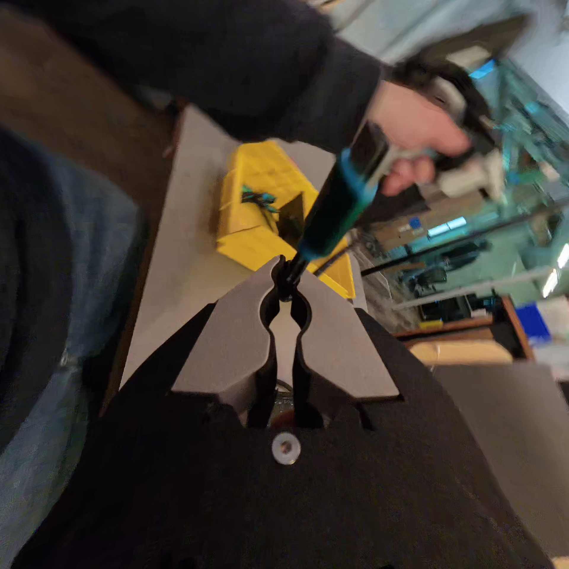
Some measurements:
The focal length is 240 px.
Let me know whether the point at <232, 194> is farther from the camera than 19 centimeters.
Yes
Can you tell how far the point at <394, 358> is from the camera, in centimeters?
7.4 centimeters
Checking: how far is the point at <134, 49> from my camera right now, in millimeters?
175 millimeters
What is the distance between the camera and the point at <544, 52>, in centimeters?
281.3 centimeters
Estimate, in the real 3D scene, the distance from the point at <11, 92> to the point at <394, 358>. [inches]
54.4 inches
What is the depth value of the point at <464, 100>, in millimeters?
238 millimeters
